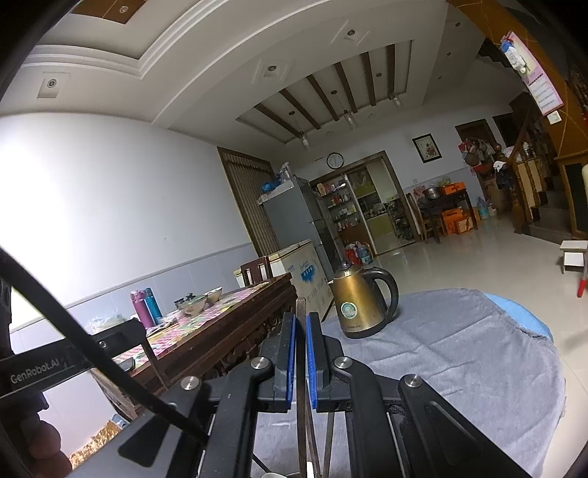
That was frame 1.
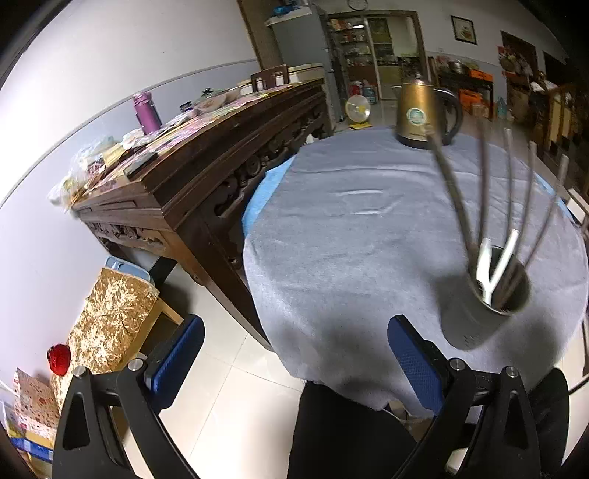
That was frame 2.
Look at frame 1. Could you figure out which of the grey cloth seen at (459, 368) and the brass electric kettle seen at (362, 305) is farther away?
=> The brass electric kettle
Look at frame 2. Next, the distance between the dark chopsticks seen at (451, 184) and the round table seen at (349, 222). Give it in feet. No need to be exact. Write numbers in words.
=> One foot
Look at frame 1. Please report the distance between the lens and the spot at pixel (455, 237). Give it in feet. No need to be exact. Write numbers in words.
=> Ten feet
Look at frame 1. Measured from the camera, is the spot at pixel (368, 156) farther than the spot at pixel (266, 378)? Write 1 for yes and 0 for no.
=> 1
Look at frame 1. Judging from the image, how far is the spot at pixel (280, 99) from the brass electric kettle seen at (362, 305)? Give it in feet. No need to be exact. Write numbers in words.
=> Ten feet
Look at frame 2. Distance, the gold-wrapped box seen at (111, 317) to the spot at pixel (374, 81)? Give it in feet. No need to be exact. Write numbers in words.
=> Seventeen feet
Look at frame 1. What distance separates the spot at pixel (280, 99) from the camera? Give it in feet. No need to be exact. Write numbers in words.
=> Eight feet
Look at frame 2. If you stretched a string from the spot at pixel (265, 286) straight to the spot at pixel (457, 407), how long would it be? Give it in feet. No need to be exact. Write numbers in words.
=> One foot
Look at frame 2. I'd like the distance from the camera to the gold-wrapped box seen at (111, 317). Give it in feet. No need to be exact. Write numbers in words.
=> Two feet
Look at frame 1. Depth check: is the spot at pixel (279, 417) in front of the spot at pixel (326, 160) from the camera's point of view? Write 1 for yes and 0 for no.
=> 1
